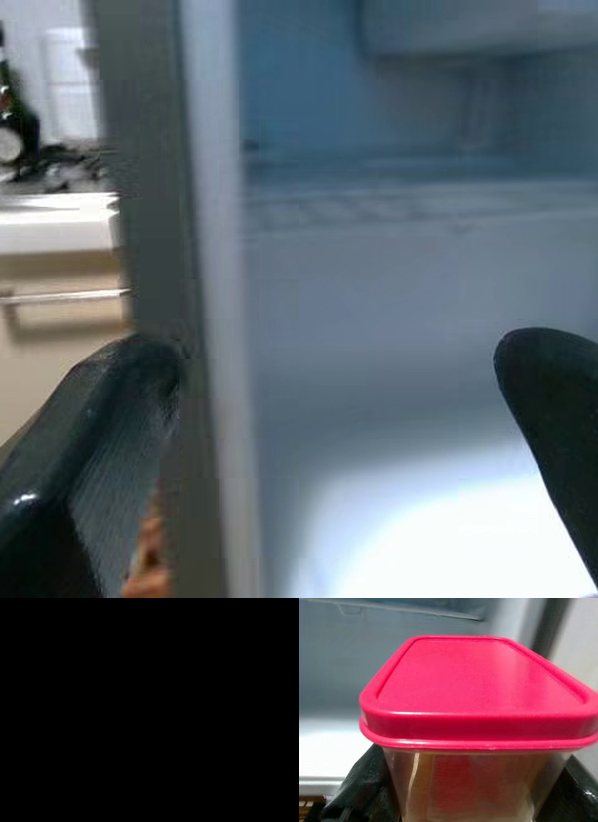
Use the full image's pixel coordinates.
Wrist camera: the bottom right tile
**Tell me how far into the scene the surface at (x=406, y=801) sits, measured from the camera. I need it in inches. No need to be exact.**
3 inches

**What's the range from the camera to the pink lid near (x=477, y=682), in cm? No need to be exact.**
6 centimetres

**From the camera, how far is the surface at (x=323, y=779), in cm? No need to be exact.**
23 centimetres

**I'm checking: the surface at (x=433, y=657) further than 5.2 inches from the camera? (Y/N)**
N

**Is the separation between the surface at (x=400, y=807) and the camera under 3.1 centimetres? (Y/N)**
N

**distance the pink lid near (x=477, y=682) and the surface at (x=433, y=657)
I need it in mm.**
27 millimetres

